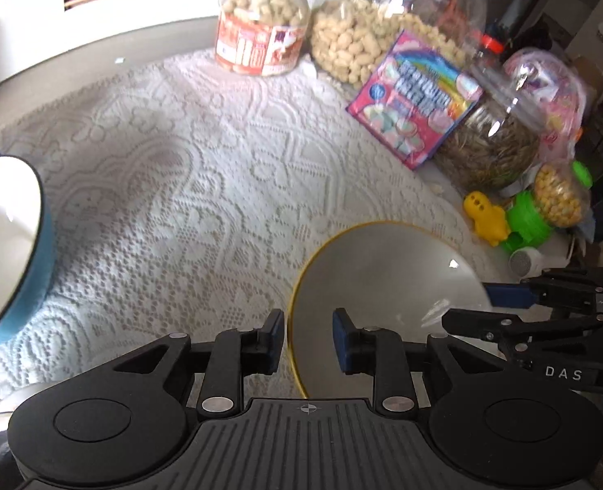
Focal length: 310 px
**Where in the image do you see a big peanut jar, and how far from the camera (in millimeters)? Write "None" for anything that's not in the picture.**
x=360, y=45, 325 mm

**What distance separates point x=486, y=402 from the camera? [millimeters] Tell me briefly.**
About 54 mm.

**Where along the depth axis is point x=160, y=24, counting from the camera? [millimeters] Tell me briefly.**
1118 mm or so.

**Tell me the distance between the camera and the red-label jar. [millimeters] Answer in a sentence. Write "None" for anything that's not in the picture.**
That's 299 mm.

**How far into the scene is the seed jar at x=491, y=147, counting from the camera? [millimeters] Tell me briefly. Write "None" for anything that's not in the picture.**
Roughly 286 mm from the viewpoint.

